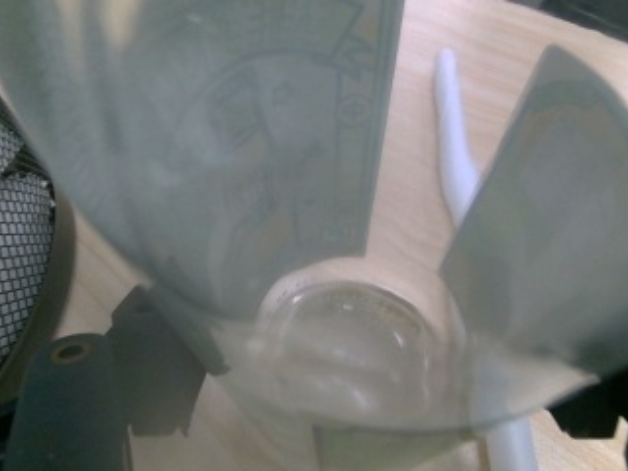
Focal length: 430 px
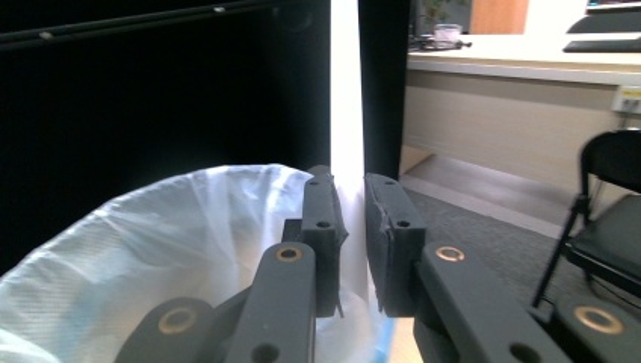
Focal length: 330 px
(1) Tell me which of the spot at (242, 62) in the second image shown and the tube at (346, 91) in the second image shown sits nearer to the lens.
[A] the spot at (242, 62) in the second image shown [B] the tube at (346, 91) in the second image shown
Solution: [B]
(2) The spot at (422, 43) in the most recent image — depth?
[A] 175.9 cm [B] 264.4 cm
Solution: [A]
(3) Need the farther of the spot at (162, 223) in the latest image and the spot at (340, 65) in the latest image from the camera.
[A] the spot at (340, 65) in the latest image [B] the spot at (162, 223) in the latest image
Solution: [B]
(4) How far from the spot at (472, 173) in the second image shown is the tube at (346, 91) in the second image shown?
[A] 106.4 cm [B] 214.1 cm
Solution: [B]
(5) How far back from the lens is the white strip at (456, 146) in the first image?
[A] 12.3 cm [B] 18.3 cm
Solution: [B]
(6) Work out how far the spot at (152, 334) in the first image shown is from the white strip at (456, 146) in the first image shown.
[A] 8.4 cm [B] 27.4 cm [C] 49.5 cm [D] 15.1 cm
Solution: [D]
